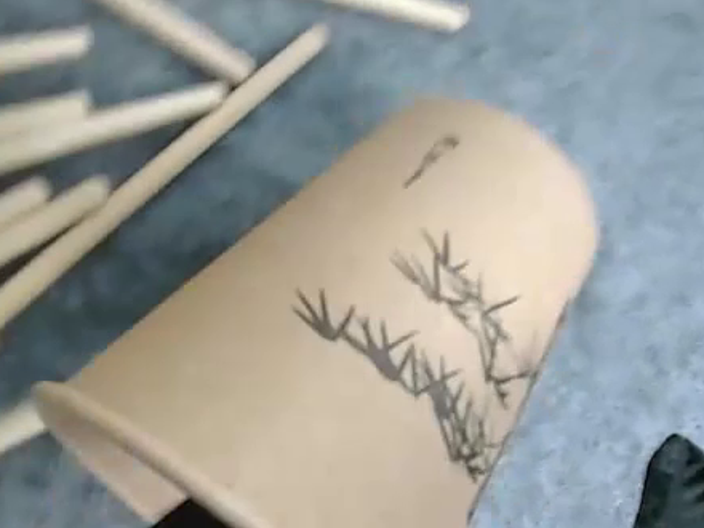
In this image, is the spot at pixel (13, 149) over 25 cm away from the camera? no
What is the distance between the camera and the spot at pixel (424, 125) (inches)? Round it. 5 in
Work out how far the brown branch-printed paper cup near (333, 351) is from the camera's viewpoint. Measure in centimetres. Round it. 10 cm
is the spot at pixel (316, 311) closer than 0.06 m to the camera no
